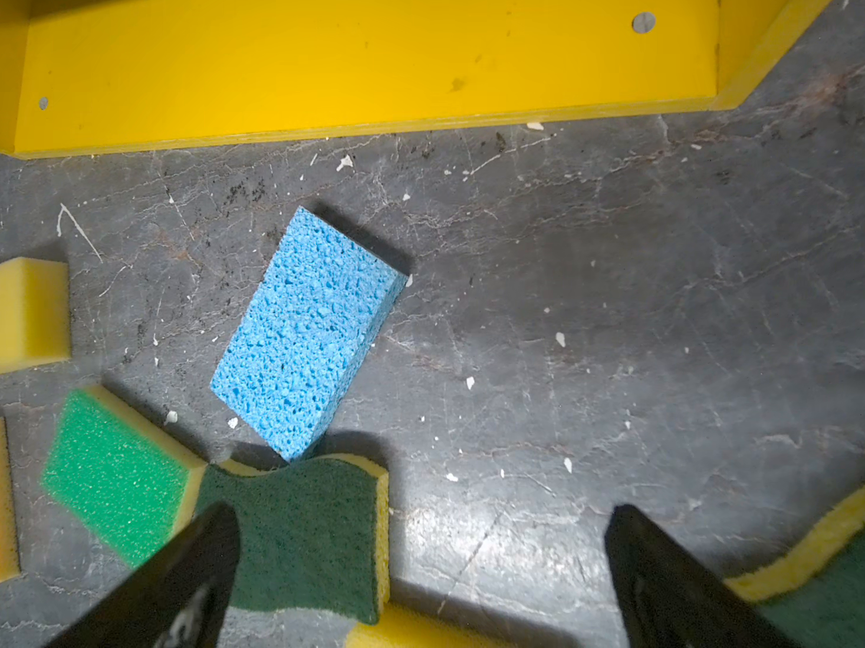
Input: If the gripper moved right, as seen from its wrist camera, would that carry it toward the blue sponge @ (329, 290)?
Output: No
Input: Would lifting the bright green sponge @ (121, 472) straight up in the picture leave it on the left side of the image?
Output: Yes
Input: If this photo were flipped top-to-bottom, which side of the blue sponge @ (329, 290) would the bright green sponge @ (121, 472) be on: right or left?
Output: Left
